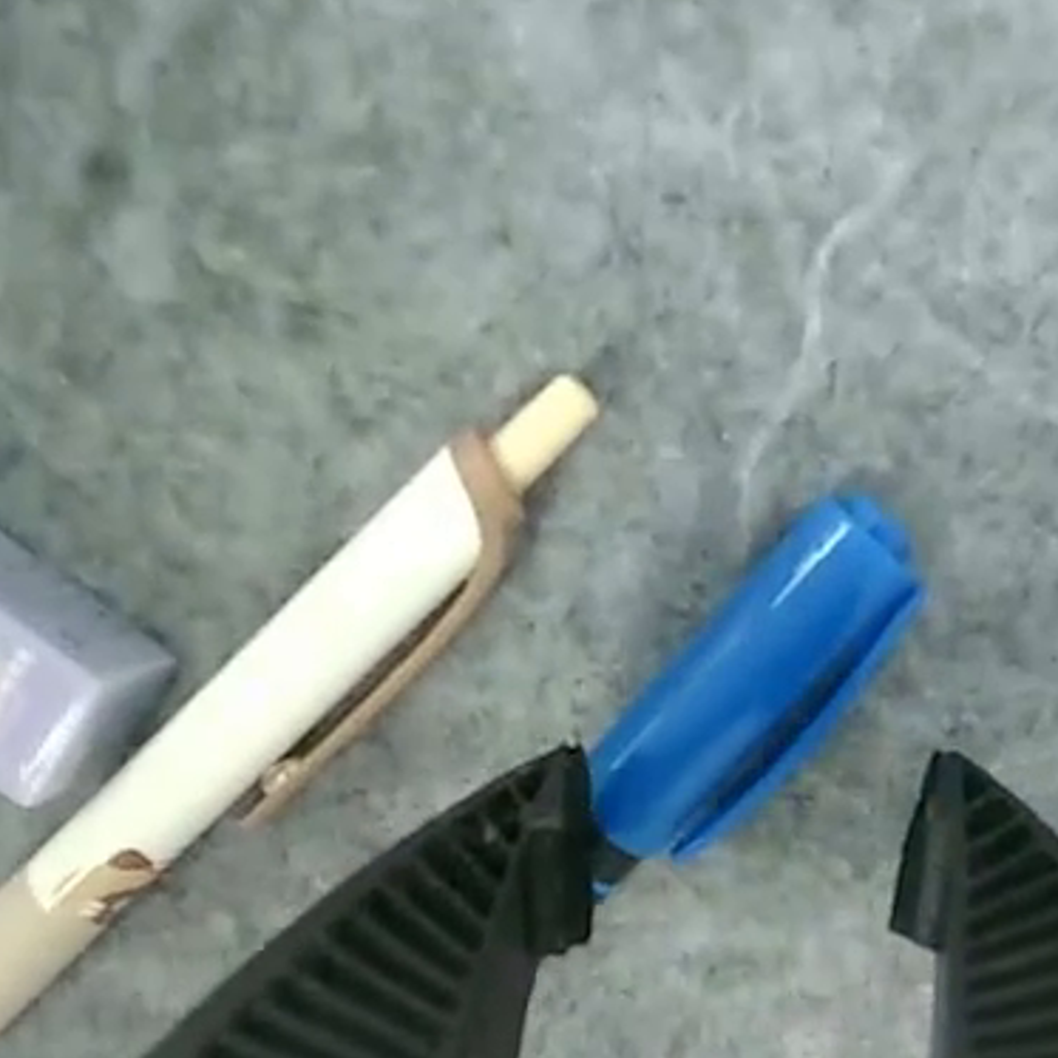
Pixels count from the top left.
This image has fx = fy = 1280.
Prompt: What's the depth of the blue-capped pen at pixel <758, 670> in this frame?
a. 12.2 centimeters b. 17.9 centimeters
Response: a. 12.2 centimeters

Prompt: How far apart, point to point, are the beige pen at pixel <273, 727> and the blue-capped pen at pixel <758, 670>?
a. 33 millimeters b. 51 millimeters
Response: b. 51 millimeters

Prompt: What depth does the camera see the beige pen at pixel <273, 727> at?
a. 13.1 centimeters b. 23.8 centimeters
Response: a. 13.1 centimeters

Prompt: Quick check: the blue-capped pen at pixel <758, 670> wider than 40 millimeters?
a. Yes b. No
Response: b. No

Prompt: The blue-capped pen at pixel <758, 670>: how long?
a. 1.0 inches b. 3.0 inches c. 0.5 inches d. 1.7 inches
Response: d. 1.7 inches

